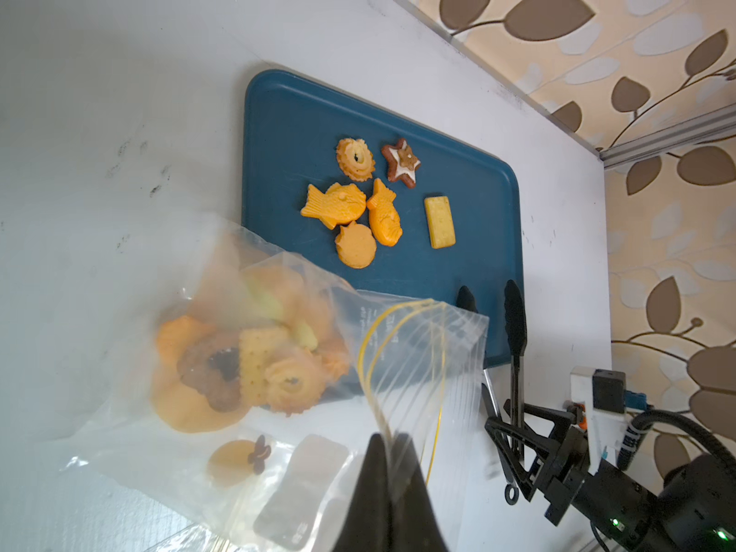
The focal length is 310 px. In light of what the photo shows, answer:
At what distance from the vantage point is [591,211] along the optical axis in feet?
1.957

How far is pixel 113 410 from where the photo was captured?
0.209 meters

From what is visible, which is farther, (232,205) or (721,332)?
(721,332)

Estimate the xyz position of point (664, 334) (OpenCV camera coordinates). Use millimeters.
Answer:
(600, 111, 576)

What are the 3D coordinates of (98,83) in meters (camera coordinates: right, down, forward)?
(-0.176, -0.119, 0.217)

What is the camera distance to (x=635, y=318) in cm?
61.7

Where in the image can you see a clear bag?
(410,335)

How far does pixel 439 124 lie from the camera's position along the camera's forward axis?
1.249 feet

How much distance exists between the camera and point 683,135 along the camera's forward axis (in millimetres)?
562

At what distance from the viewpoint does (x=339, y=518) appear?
0.709ft

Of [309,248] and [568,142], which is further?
[568,142]

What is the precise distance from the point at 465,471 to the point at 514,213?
1.083 feet

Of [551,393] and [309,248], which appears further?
[551,393]

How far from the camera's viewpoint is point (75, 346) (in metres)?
0.204

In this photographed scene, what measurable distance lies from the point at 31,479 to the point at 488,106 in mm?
560

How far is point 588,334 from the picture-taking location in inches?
21.76

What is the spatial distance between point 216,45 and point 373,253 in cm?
20.1

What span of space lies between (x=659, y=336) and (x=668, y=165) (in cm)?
33.5
